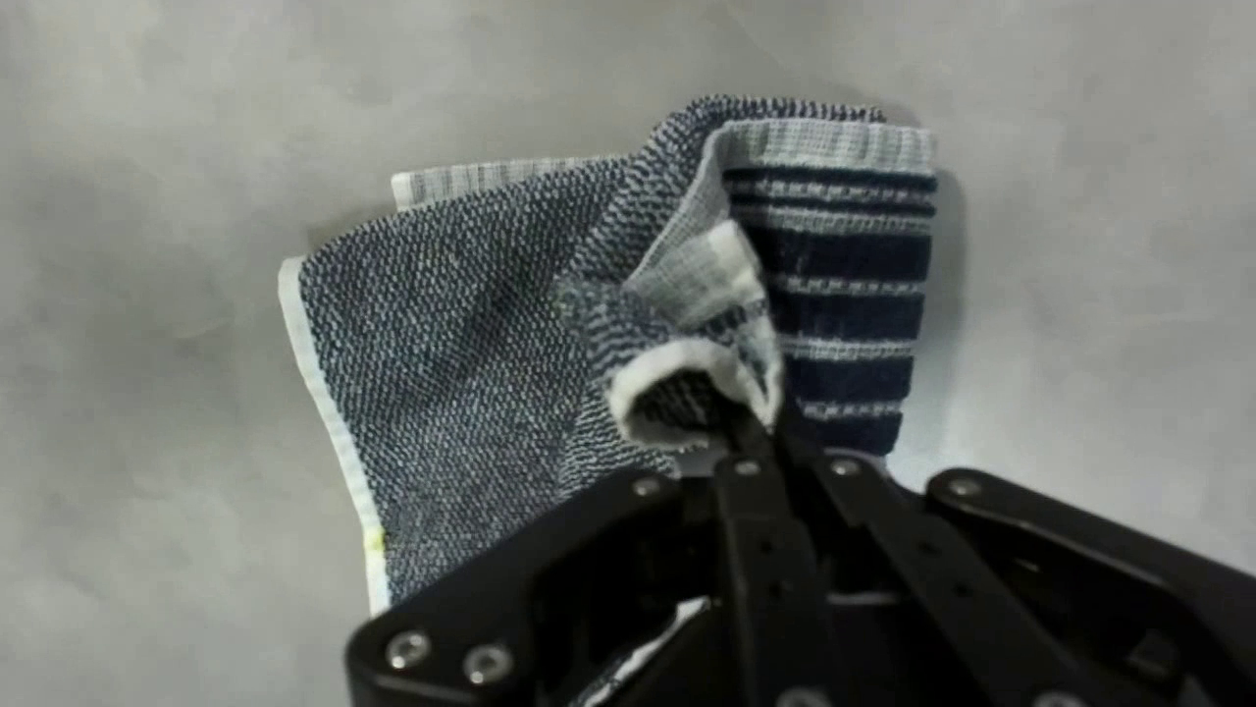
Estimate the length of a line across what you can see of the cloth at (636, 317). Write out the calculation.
Physical span ≈ 22.5 cm
Edges: (322, 413), (926, 230)
Span in the image = √((926 - 322)² + (413 - 230)²) = 631 px
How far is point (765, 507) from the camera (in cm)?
11.3
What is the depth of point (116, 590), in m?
0.360
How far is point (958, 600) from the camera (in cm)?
8.7
